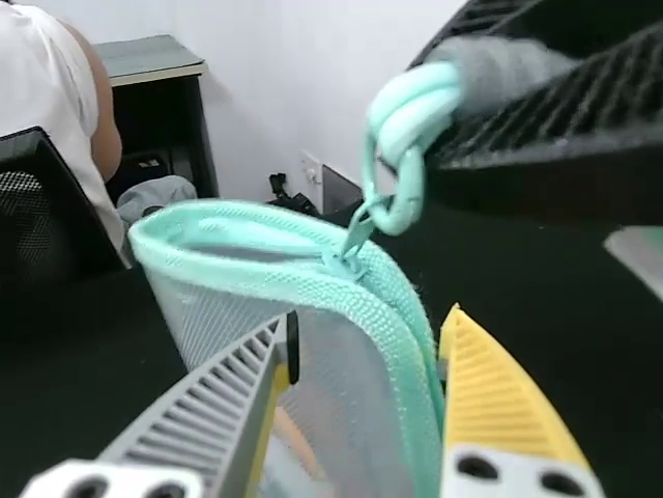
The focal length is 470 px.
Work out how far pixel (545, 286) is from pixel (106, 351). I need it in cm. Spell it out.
Forty-two centimetres.
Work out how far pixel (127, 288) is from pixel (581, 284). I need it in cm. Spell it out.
Forty-six centimetres.
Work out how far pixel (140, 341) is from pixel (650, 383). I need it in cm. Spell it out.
Forty-three centimetres.
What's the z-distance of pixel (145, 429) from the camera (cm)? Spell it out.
Nine centimetres.
